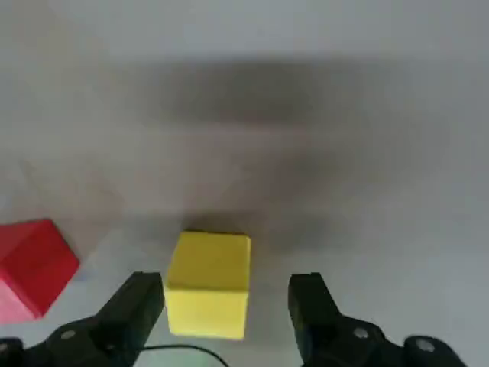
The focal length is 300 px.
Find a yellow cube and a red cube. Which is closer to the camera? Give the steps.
Yellow cube: at (207, 283), depth ≈ 16.9 cm
Red cube: at (33, 267), depth ≈ 19.0 cm
Compare the depths: 16.9 < 19.0
Answer: yellow cube
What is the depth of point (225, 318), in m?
0.177
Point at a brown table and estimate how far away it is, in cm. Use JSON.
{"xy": [367, 114], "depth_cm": 16.2}
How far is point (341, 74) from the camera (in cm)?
15.2
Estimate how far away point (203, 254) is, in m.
0.189
